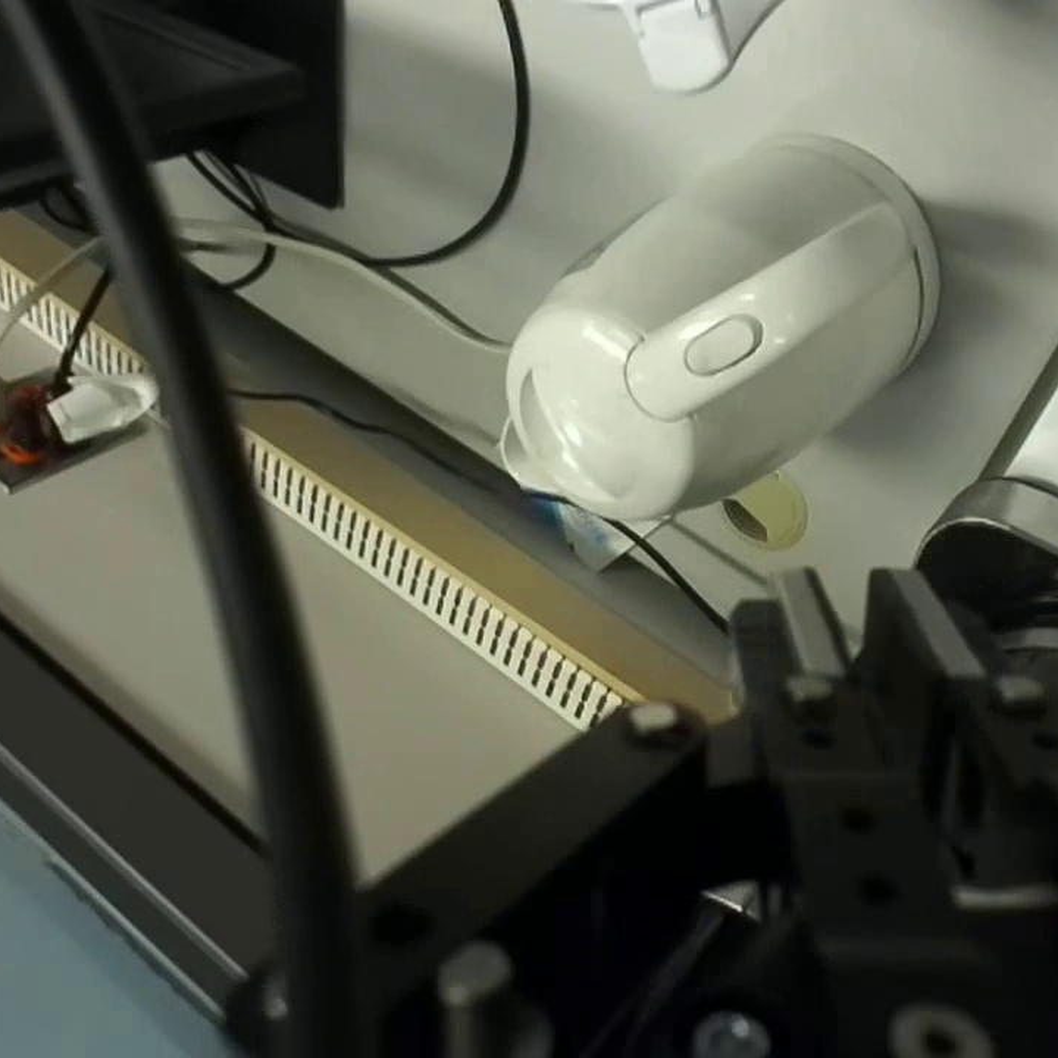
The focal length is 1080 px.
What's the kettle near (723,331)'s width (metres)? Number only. 0.13
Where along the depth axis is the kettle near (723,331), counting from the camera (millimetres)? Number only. 430
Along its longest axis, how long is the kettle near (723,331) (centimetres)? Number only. 26
